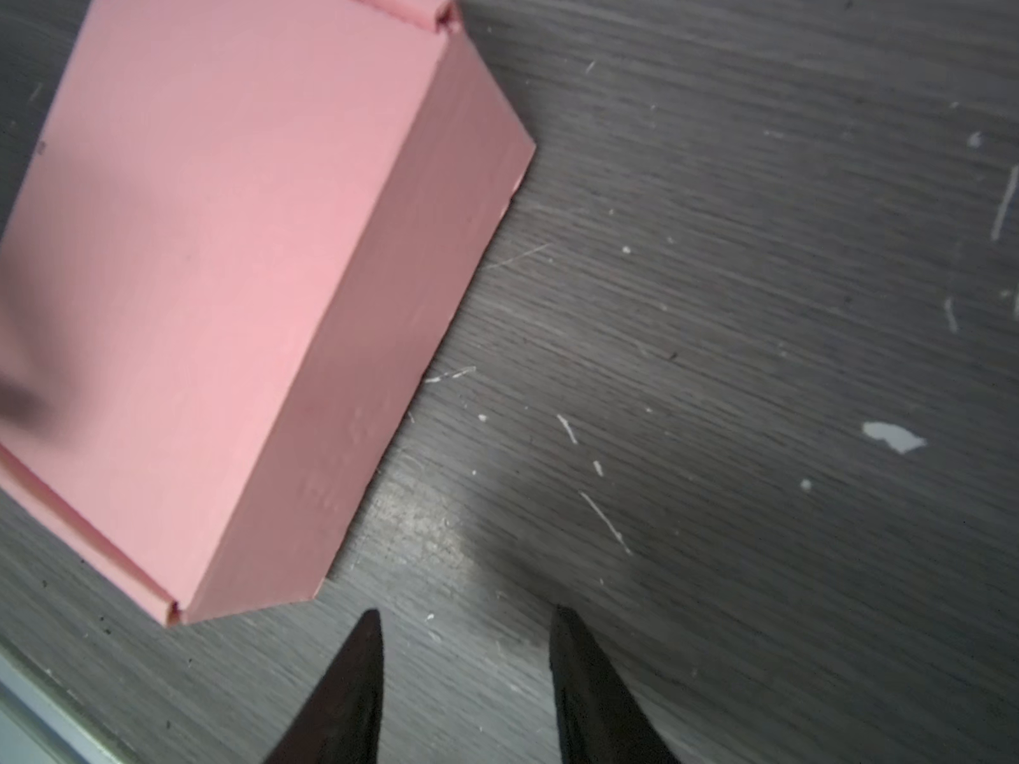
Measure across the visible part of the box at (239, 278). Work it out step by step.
True span ≈ 12.2 cm
Edges: (27, 173), (424, 371)
Apparent span = √((424 - 27)² + (371 - 173)²) = 444 px
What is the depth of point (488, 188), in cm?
11.8
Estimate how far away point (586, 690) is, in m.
0.07
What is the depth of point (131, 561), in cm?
10.9
